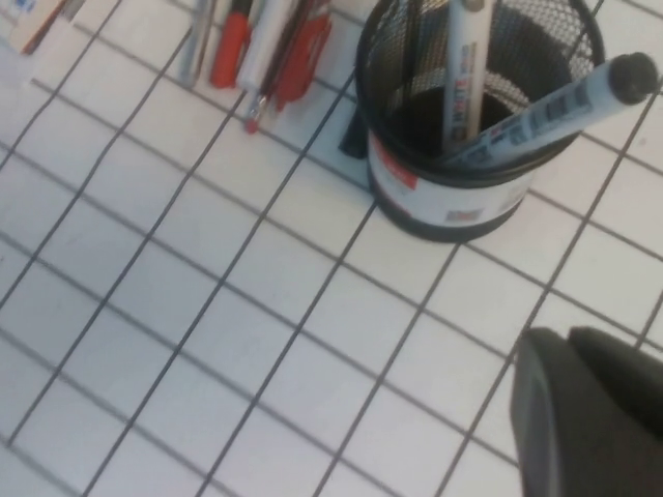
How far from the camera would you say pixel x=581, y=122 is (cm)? 18.8 cm
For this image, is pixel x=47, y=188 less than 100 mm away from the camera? No
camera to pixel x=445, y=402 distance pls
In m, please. 0.299 m
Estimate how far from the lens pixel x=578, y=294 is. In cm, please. 30.6 cm
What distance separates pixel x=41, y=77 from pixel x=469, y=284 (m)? 0.266 m
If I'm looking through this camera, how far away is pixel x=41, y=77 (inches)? 14.3 in
